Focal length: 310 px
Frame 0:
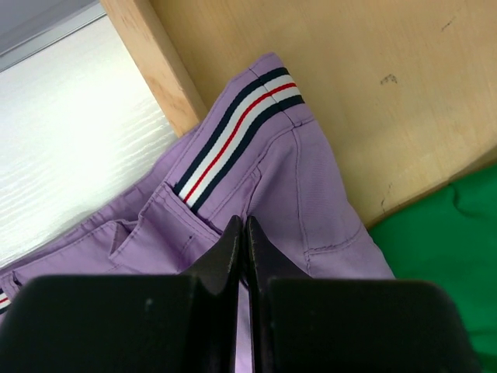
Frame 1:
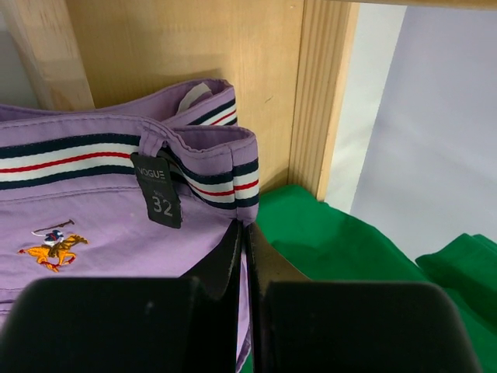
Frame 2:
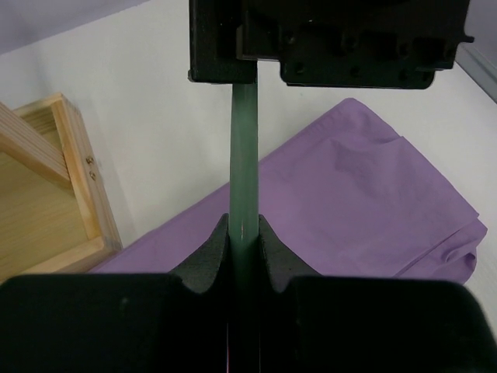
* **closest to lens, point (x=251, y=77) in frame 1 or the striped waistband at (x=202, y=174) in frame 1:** the striped waistband at (x=202, y=174) in frame 1
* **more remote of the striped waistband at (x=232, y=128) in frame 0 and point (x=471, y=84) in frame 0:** point (x=471, y=84) in frame 0
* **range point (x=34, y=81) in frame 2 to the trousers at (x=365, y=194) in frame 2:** 53.5 centimeters
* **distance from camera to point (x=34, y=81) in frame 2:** 48.8 centimeters
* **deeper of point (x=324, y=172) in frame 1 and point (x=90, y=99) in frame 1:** point (x=324, y=172) in frame 1
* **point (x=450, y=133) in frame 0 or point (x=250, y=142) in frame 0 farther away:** point (x=450, y=133) in frame 0
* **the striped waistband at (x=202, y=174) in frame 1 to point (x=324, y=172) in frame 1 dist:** 22.1 centimeters
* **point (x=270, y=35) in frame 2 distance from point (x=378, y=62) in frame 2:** 3.8 centimeters
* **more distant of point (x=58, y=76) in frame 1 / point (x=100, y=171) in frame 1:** point (x=100, y=171) in frame 1
